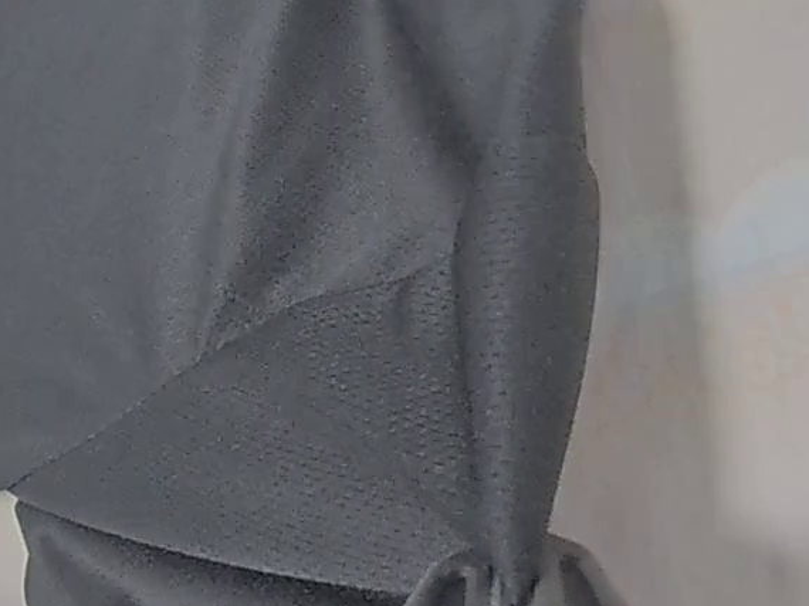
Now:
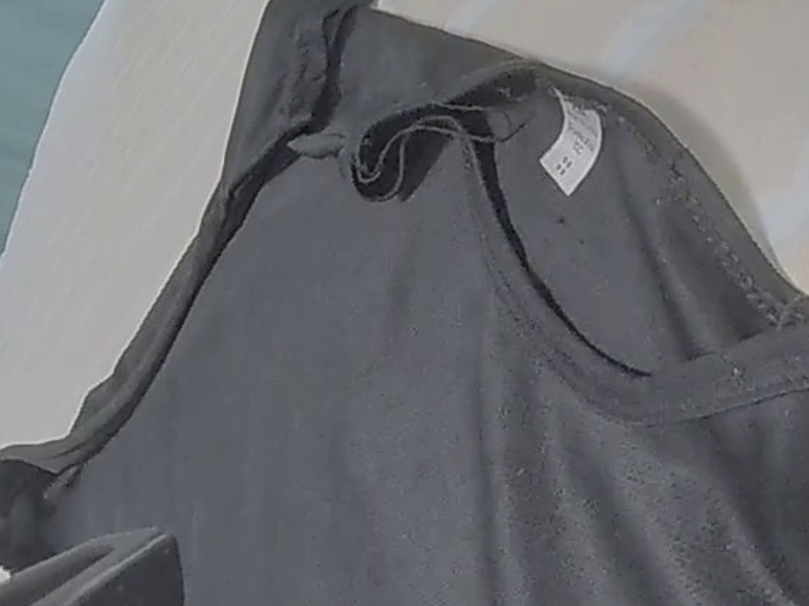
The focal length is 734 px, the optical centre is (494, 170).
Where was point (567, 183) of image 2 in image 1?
out of view
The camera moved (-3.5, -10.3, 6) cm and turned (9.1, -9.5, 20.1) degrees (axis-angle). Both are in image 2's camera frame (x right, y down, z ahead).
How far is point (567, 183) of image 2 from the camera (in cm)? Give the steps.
Same point in image 1: out of view, so can't triangulate
Depth by eye ≈ 21.1 cm
